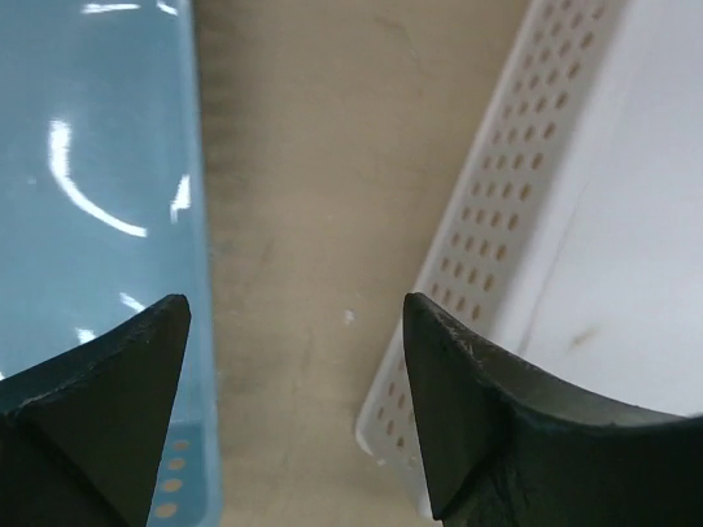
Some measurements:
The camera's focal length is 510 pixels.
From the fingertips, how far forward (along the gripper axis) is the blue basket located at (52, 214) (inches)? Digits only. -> 3.7
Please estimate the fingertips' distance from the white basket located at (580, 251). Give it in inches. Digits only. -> 5.1
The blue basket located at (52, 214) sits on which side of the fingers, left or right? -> left
